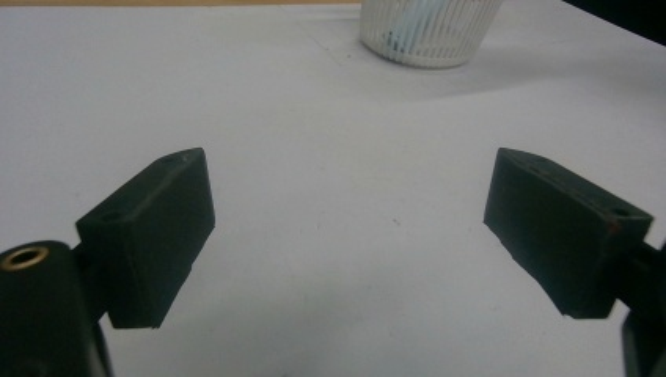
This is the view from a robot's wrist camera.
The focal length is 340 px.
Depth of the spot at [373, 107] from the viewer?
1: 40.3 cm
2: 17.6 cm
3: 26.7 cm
3
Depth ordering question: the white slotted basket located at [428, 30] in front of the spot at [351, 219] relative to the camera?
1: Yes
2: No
2
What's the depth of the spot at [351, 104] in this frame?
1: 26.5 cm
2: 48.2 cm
1
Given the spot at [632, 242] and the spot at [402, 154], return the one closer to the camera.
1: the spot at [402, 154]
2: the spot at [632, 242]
2
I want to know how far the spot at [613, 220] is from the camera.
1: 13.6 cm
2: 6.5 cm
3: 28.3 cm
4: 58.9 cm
2
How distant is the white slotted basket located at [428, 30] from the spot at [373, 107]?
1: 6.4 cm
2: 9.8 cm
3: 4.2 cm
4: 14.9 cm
2
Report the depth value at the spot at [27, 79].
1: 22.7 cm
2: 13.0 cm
1
